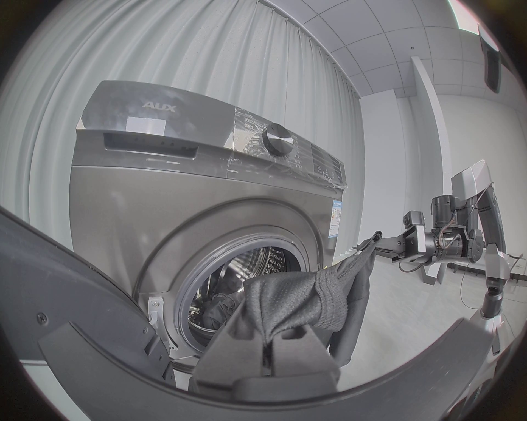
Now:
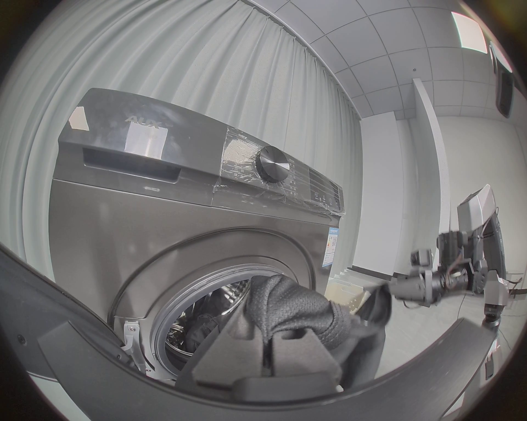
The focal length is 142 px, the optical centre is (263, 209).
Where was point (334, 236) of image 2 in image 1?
[337, 209]
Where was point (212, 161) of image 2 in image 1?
[225, 138]
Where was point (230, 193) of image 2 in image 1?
[242, 166]
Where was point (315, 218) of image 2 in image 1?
[319, 191]
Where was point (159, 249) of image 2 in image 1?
[181, 220]
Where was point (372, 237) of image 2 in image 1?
[375, 216]
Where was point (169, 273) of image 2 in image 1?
[190, 244]
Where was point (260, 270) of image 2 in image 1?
[272, 239]
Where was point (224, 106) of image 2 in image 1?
[222, 88]
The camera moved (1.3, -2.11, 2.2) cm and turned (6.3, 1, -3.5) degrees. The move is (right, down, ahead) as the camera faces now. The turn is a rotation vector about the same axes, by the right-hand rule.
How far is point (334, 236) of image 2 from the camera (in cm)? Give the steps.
Match in image 1: (337, 209)
Lens distortion: too large to triangulate
Estimated depth ≈ 38.6 cm
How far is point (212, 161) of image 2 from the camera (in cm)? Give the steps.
Match in image 1: (225, 138)
Lens distortion: too large to triangulate
Estimated depth ≈ 16.8 cm
